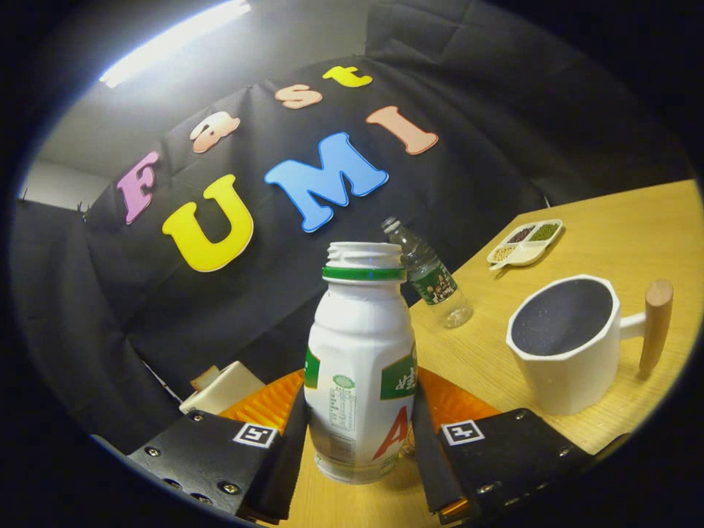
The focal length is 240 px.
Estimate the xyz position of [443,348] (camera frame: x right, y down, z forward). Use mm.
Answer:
(129, 138, 305)

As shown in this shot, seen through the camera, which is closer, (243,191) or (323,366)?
(323,366)

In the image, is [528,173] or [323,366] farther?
[528,173]

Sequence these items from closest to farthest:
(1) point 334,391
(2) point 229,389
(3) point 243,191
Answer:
(1) point 334,391
(2) point 229,389
(3) point 243,191

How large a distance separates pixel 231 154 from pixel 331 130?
1.309ft

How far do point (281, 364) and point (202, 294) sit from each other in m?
0.361

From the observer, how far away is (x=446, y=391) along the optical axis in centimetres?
9.8

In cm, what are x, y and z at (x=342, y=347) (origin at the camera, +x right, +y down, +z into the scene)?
(-0.4, 4.0, 9.5)

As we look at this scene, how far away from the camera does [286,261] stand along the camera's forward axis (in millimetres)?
720

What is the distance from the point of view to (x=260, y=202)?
736 millimetres

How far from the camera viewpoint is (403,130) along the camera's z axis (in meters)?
0.810

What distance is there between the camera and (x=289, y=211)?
0.744m

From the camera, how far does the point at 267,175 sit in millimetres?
751

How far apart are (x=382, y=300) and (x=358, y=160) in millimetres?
821

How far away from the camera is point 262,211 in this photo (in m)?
0.733

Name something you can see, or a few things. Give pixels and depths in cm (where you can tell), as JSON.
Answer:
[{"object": "white juice bottle", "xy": [360, 352], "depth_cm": 9.2}, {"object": "small pale box", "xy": [224, 389], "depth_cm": 32.8}, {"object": "wooden table", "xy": [620, 219]}, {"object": "clear plastic water bottle", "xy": [431, 275]}, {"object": "white divided dish", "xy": [526, 241], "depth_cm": 39.1}, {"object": "white faceted cup", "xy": [566, 352]}]

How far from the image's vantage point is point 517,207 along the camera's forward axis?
81.2 centimetres

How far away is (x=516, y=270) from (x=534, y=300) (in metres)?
0.313
